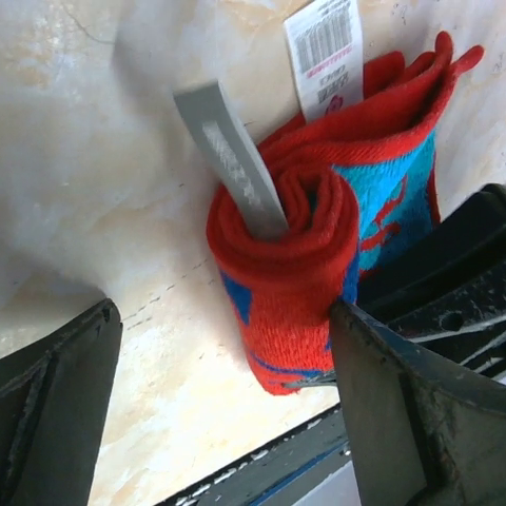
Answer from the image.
Distance from the jaw tips to the white tag at (323, 28) along the approach axis?
7.3 centimetres

Is the towel at (351, 160) still farther away than 1.9 centimetres along the line the tool tip is pointing?
yes

Does the ray from the fingers go within 2 centimetres of the towel at (351, 160)?
no

Based on this wrist cam shot, is the white tag at (323, 28) left of where the TCP is now?
no

